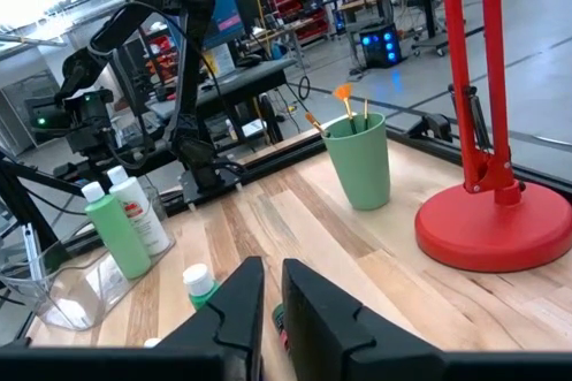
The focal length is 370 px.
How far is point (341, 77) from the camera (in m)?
4.777
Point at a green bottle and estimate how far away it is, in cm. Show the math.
Location: (112, 223)
Edges: (89, 185), (141, 274)
Apparent size = sqrt((141 - 89)**2 + (274 - 185)**2) = 103 px
True size ~ 16.7 cm
Distance from the camera = focal length * true size / apparent size = 370 * 16.7 / 103 = 60.0 cm
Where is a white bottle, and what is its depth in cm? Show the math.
Location: (127, 190)
Edges: (112, 169), (164, 250)
Apparent size = sqrt((164 - 112)**2 + (250 - 169)**2) = 96 px
True size ~ 16.4 cm
Distance from the camera = focal length * true size / apparent size = 370 * 16.4 / 96 = 63.2 cm
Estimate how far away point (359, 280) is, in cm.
43.1
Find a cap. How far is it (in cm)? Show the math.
Location: (198, 280)
Edges: (185, 286), (210, 274)
Apparent size = sqrt((210 - 185)**2 + (286 - 274)**2) = 28 px
True size ~ 2.8 cm
Distance from the camera = focal length * true size / apparent size = 370 * 2.8 / 28 = 37.0 cm
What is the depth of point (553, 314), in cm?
31.1
